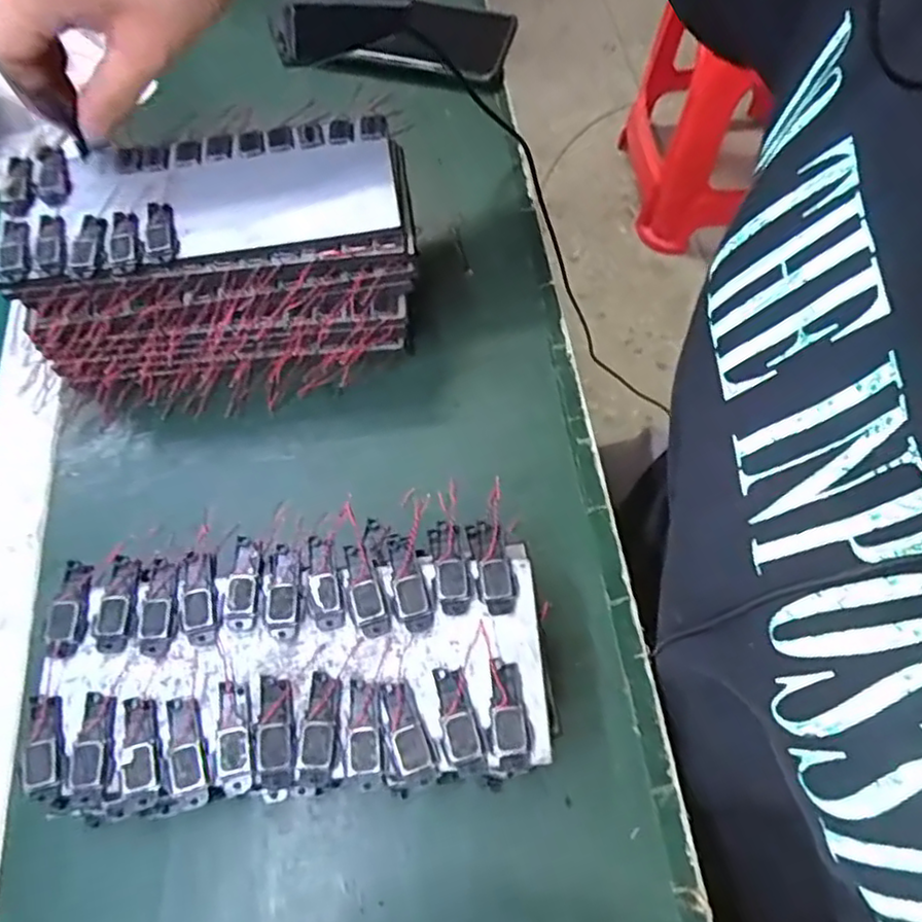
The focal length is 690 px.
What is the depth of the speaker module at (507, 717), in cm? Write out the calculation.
Opposite edges: (499, 660), (511, 773)
True size ≈ 4.3 cm
Apparent size = √((511 − 499)² + (773 − 660)²) = 114 px
Distance from the camera = focal length × true size / apparent size = 690 × 4.3 / 114 = 26.0 cm
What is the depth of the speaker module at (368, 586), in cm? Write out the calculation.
Opposite edges: (348, 546), (378, 636)
True size ≈ 4.0 cm
Apparent size = √((378 − 348)² + (636 − 546)²) = 95 px
Distance from the camera = focal length × true size / apparent size = 690 × 4.0 / 95 = 29.1 cm
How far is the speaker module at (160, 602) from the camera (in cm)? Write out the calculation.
Opposite edges: (165, 559), (153, 657)
True size ≈ 4.1 cm
Apparent size = √((165 − 153)² + (657 − 559)²) = 99 px
Distance from the camera = focal length × true size / apparent size = 690 × 4.1 / 99 = 28.6 cm
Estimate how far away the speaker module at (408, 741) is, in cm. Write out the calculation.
Opposite edges: (402, 682), (410, 787)
True size ≈ 4.0 cm
Apparent size = √((410 − 402)² + (787 − 682)²) = 105 px
Distance from the camera = focal length × true size / apparent size = 690 × 4.0 / 105 = 26.3 cm
